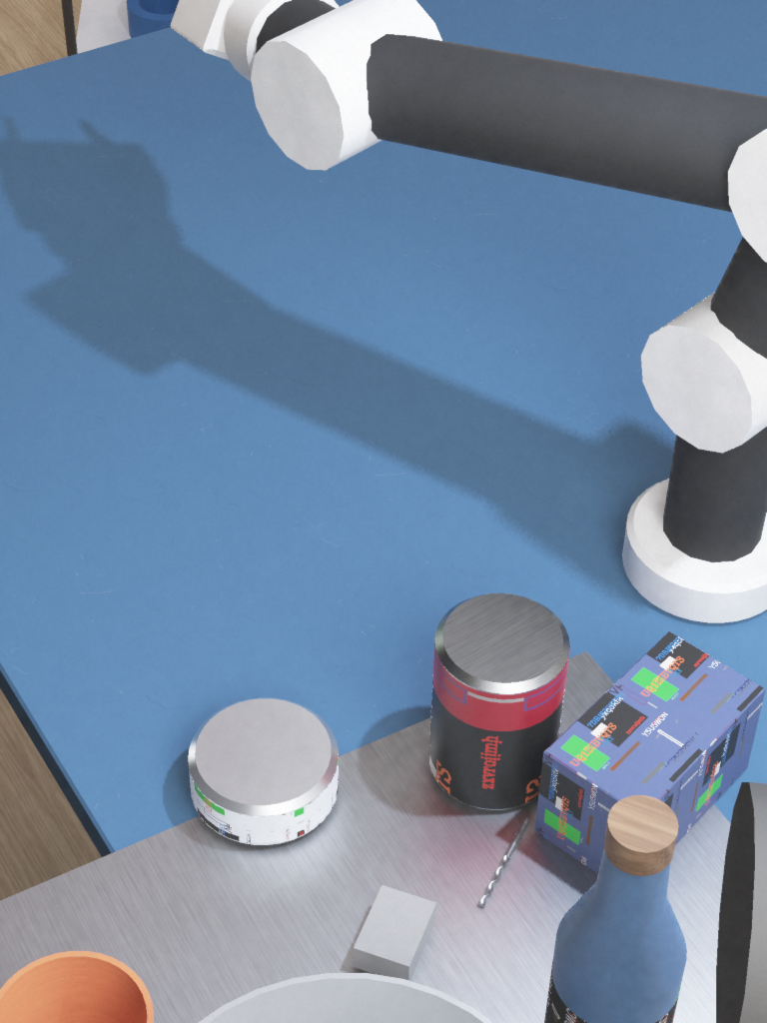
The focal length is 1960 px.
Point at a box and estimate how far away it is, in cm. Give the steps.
Location: (649, 746)
Opposite edges: (562, 849), (731, 668)
Span in the image = sqrt((731 - 562)^2 + (849 - 668)^2) = 248 px
Physical span ≈ 13.9 cm
Distance = focal length * physical span / span in the image = 1960 * 13.9 / 248 = 109.9 cm
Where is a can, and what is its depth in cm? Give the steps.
Location: (264, 771)
Opposite edges: (189, 771), (338, 771)
Span in the image = 338 - 189 = 149 px
Physical span ≈ 8.3 cm
Distance = focal length * physical span / span in the image = 1960 * 8.3 / 149 = 109.2 cm
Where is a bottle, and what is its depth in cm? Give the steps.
Location: (622, 927)
Opposite edges: (573, 906), (677, 920)
Span in the image = sqrt((677 - 573)^2 + (920 - 906)^2) = 105 px
Physical span ≈ 4.7 cm
Distance = focal length * physical span / span in the image = 1960 * 4.7 / 105 = 87.7 cm
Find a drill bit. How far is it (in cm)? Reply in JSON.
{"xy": [505, 859], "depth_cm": 109.4}
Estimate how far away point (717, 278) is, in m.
1.485
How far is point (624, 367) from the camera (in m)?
1.408
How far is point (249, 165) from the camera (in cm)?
158.2
